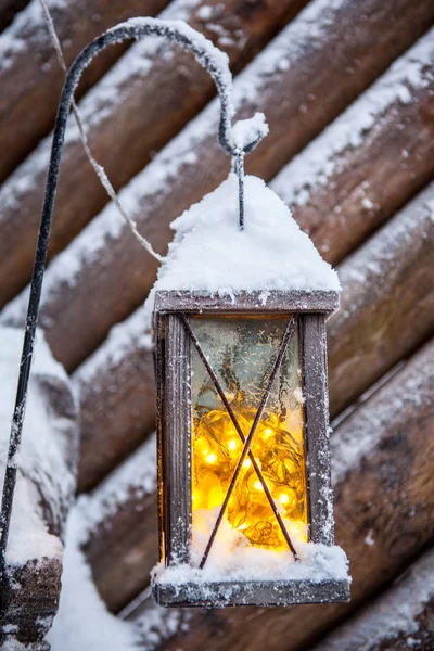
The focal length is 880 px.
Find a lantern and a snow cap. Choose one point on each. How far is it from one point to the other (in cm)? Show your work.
Lantern: at (245, 408), depth ≈ 67.1 cm
Snow cap: at (242, 251), depth ≈ 67.7 cm
Gap across the image ≈ 12.0 cm
Depth gap = 67.7 - 67.1 = 0.6 cm
Straight-line distance = sqrt(gap across the image^2 + depth gap^2) = sqrt(12.0^2 + 0.6^2) = 12.0 cm
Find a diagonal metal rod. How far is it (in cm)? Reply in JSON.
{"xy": [251, 436], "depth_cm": 65.6}
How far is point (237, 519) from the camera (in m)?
0.665
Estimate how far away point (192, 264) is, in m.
0.670
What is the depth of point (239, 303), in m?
0.655
